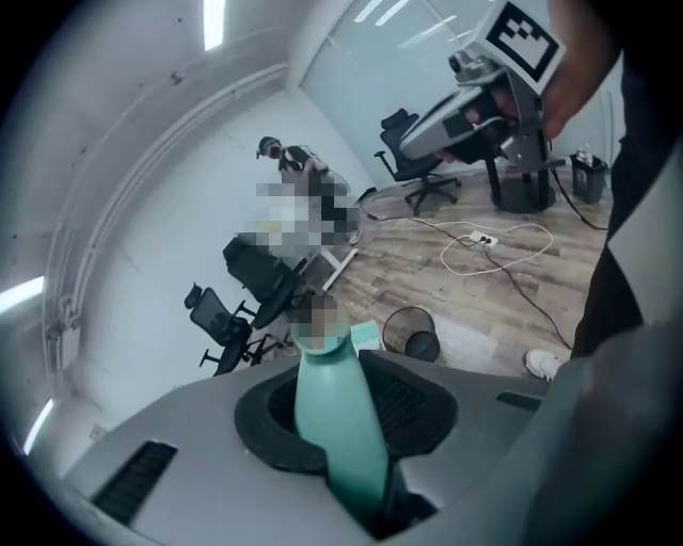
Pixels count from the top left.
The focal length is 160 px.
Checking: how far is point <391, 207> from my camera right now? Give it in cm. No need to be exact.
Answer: 209 cm.
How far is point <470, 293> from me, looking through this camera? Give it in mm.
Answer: 778 mm.
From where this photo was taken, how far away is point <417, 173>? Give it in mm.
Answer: 1298 mm.
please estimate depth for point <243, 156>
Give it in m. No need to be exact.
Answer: 1.88 m.
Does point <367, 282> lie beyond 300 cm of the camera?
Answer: No.
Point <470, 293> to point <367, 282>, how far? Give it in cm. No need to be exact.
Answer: 81 cm.
